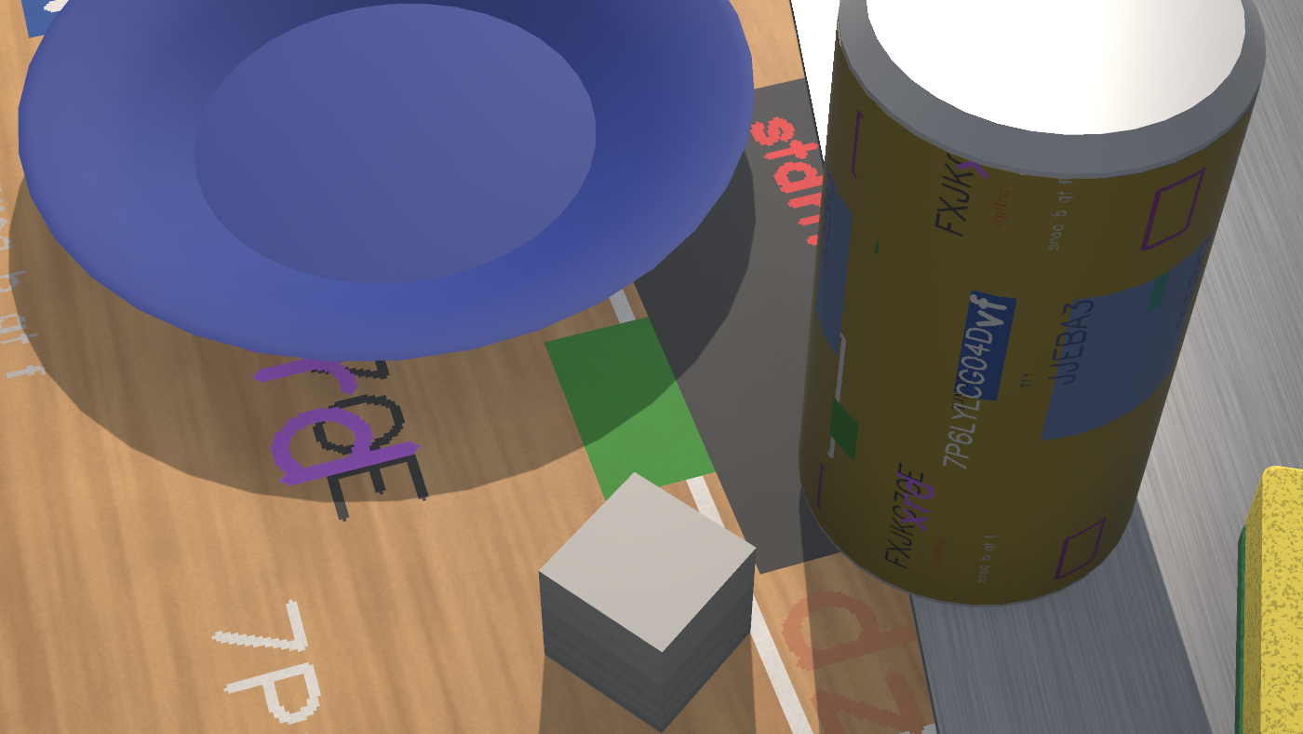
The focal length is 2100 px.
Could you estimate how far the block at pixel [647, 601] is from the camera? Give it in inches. Around 14.5in.
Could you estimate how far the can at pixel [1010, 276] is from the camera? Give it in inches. Around 12.8in.
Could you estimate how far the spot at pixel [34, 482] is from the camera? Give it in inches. Around 16.6in.
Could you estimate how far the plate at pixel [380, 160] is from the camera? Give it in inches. Around 18.6in.
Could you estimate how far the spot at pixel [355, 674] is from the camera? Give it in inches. Around 15.4in.
